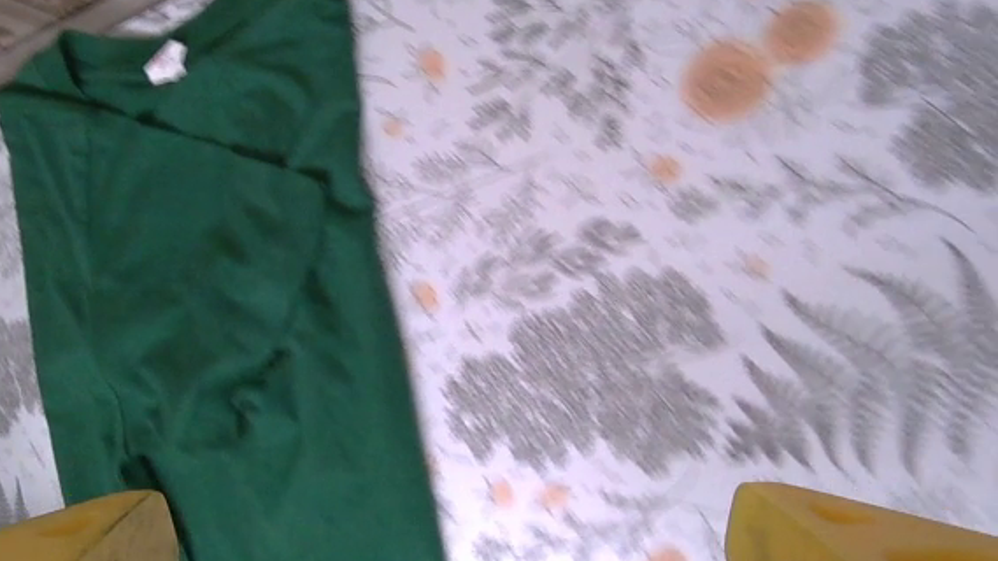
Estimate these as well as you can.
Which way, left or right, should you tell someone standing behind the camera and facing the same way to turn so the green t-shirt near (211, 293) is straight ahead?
left

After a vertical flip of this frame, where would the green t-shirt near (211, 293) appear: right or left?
left

